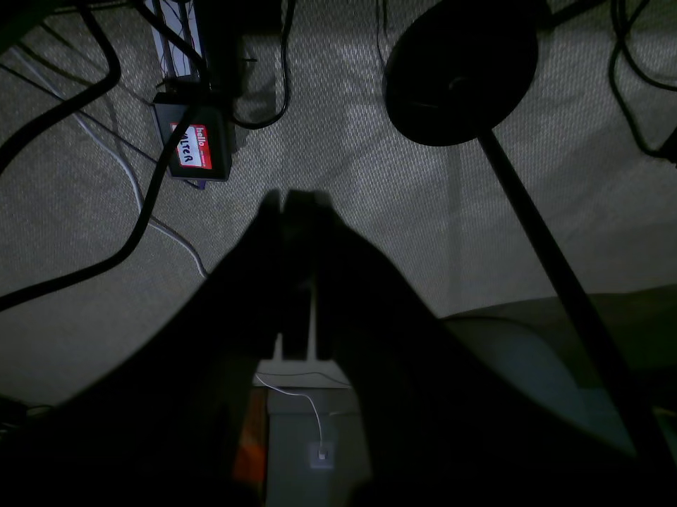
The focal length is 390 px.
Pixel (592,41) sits twenty-four inches from the camera.
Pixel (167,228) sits thirty-one inches from the camera.
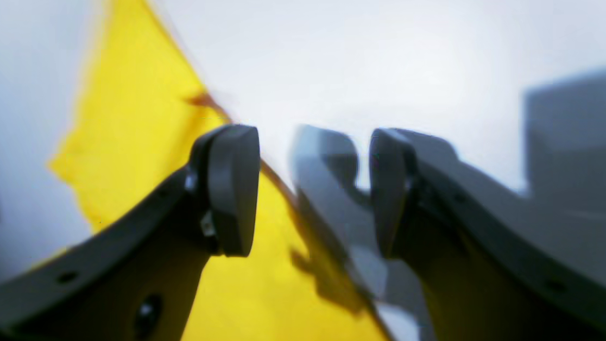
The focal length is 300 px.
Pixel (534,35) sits four inches from the camera.
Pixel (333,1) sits five inches from the camera.
